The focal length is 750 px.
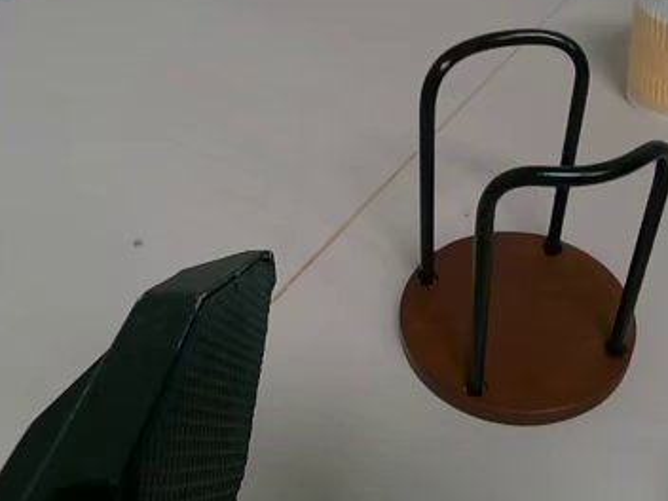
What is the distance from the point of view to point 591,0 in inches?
19.83

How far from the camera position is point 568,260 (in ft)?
1.08

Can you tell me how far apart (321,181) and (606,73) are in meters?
0.19

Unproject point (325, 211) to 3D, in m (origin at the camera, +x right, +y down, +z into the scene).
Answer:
(-0.003, -0.020, 0.379)

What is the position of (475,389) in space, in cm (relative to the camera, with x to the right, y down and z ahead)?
(5.4, 5.3, 28.2)

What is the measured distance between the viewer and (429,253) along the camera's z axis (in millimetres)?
317

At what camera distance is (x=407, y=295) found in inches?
12.95

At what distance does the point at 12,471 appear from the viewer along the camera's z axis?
0.214ft

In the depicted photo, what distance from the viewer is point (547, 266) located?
1.080ft

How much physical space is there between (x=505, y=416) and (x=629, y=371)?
5.6 cm

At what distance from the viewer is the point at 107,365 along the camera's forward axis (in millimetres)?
72

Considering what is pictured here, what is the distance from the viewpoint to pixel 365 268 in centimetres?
34.8

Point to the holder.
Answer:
[517,323]

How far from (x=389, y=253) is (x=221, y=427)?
27.5 cm
